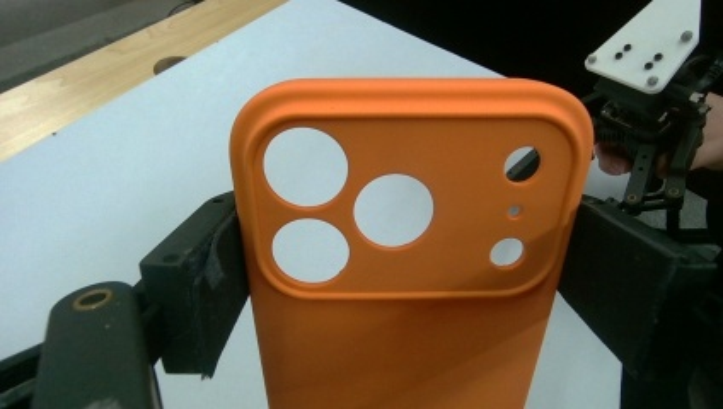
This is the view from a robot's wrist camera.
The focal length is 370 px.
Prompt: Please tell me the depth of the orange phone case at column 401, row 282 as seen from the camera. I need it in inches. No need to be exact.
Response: approx. 3 in

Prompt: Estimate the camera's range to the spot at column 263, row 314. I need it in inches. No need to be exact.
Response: approx. 4 in

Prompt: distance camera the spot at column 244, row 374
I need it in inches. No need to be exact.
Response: approx. 9 in

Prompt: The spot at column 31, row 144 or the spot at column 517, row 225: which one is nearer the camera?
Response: the spot at column 517, row 225

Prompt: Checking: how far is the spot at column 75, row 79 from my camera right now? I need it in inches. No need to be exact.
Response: approx. 15 in

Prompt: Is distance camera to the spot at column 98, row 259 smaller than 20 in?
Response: yes

